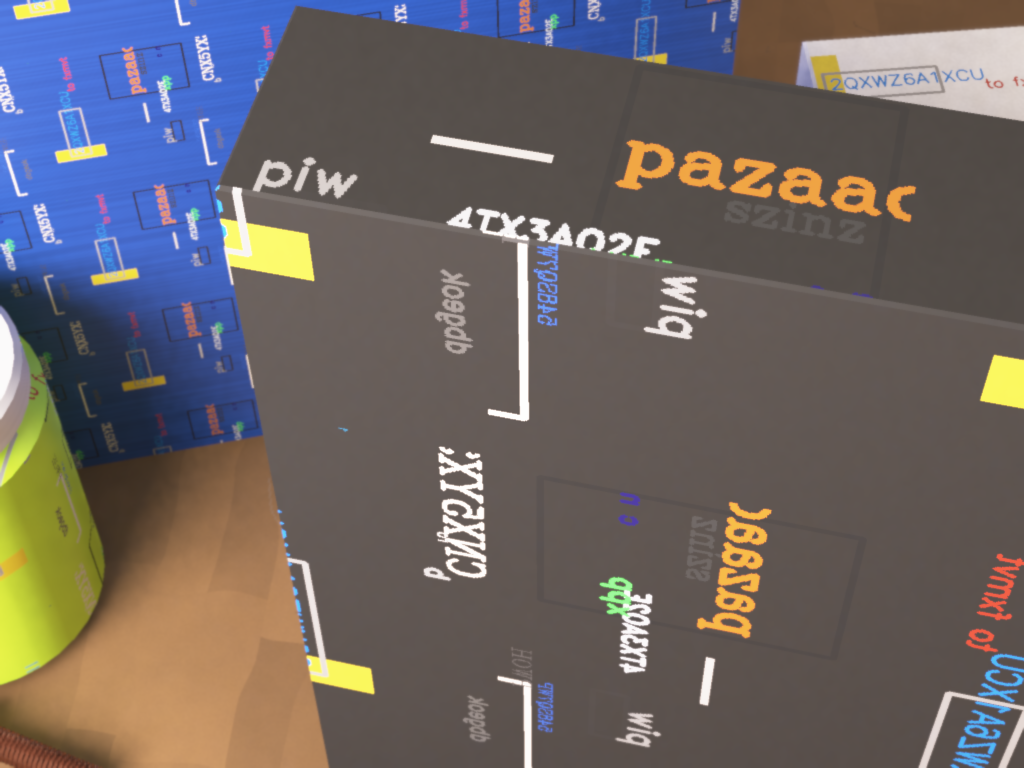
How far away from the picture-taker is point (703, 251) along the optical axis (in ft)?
1.186

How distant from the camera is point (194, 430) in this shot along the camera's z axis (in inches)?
25.71

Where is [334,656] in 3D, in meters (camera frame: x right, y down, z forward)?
(-0.047, 0.072, 0.517)

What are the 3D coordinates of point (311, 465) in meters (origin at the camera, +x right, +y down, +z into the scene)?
(-0.045, 0.018, 0.444)

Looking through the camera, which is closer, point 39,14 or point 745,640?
point 745,640

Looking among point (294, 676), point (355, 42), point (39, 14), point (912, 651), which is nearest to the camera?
point (355, 42)

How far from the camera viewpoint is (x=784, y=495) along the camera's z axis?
0.409 metres

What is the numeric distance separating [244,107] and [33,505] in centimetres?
12.7

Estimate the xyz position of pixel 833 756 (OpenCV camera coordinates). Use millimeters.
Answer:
(81, 94, 495)

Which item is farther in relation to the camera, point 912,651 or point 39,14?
point 39,14

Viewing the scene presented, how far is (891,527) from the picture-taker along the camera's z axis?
409 mm

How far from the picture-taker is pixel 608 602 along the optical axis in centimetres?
46.1

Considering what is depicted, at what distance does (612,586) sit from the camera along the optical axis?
455 mm

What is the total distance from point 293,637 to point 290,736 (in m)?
0.034

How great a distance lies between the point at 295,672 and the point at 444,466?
0.201m

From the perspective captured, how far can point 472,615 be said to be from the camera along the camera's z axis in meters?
0.481

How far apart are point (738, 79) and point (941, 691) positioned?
15.9 centimetres

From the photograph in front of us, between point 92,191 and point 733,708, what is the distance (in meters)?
0.229

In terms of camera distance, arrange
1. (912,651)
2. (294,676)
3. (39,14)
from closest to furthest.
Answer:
(912,651) → (39,14) → (294,676)

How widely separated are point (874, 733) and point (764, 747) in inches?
1.26

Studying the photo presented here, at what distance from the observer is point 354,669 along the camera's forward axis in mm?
520

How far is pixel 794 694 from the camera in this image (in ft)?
1.558
